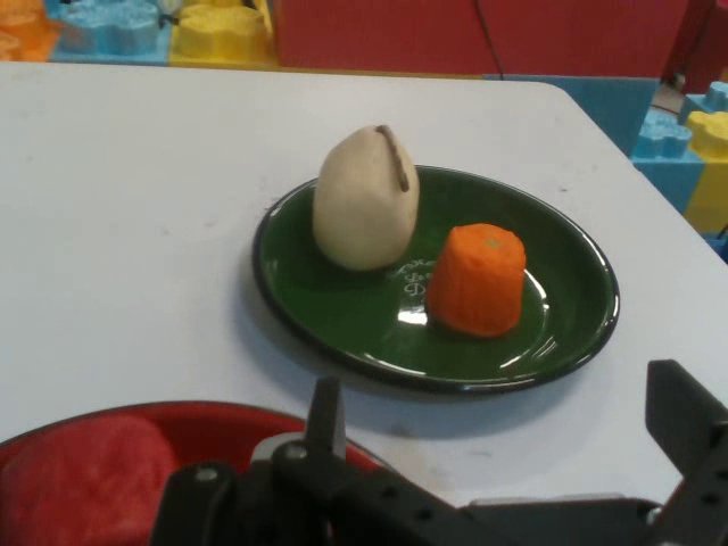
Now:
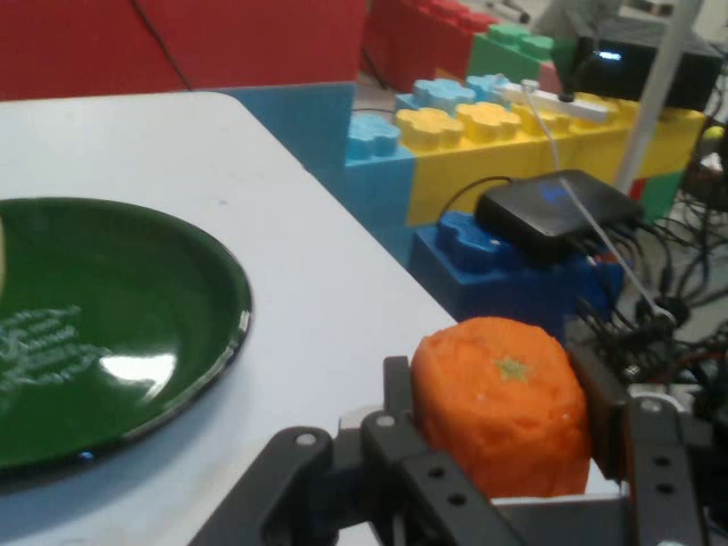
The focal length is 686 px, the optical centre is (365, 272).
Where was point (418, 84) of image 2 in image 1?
[714, 86]
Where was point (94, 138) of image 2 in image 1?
[448, 117]
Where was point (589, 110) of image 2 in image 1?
out of view
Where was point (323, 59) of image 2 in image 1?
[633, 54]
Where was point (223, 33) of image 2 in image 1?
[542, 23]
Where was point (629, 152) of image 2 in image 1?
out of view
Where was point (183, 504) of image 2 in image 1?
[566, 445]
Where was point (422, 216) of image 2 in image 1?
[702, 225]
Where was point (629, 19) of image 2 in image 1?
out of view
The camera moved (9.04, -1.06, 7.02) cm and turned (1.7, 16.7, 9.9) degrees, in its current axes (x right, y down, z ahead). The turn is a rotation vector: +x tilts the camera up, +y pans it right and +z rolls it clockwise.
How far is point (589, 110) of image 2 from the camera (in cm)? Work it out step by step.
Match in image 1: out of view, so can't triangulate
Depth by eye ≈ 152.2 cm
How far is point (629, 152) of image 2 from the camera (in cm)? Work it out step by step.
Match in image 1: out of view, so can't triangulate
Depth by eye ≈ 141.3 cm
